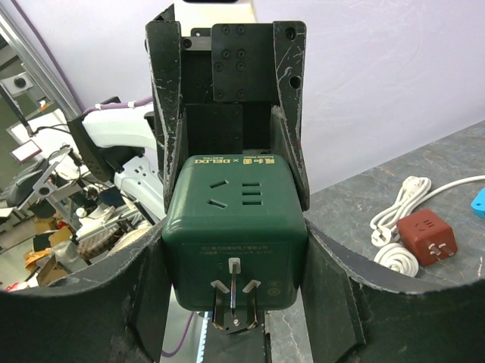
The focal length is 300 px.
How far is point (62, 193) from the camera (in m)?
0.773
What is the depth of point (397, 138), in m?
0.774
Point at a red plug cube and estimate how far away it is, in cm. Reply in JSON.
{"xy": [428, 237], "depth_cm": 42.2}
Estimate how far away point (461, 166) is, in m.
0.582
